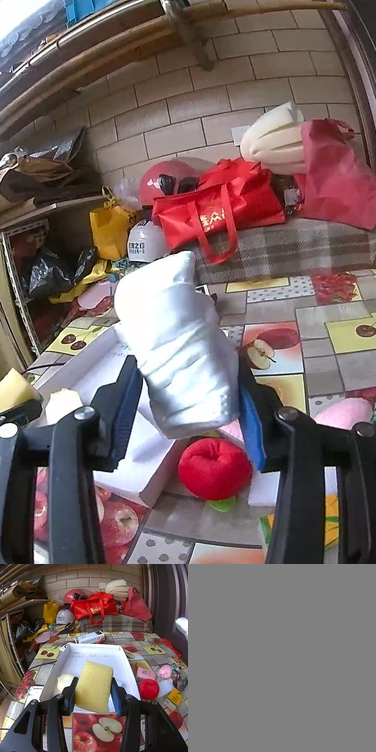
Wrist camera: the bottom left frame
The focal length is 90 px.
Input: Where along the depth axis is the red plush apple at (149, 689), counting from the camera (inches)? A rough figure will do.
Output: Close to 8 in.
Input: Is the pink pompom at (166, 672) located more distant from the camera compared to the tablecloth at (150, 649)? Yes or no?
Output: no
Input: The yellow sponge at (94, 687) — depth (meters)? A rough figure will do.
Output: 0.09 m or so.
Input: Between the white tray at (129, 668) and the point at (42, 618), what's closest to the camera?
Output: the white tray at (129, 668)
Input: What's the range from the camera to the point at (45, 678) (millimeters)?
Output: It's roughly 279 mm from the lens.
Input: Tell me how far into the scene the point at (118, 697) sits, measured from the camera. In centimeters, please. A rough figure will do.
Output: 8 cm.
